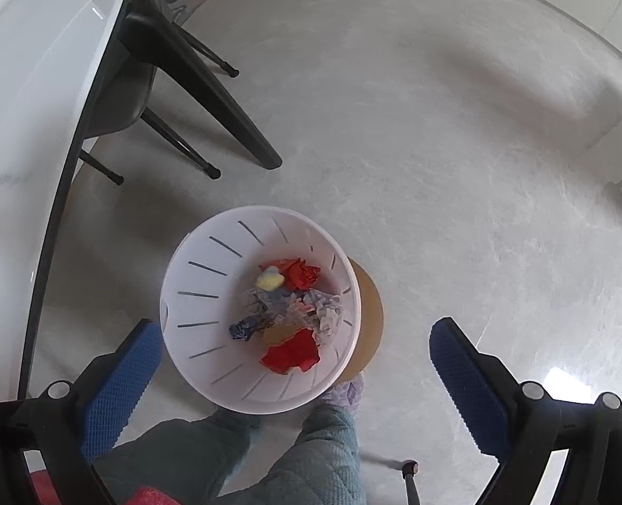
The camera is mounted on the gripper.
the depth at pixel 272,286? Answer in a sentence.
The distance from the camera to pixel 272,286 comes out to 0.547 m.
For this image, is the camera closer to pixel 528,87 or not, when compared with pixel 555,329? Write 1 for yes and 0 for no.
0
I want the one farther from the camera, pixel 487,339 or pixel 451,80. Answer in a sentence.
Looking at pixel 487,339 and pixel 451,80, the one further back is pixel 451,80.
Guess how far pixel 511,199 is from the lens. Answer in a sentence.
The range from the camera to pixel 511,199 is 0.833 m.
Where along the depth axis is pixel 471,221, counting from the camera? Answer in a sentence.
Pixel 471,221 has a depth from the camera of 0.846 m.
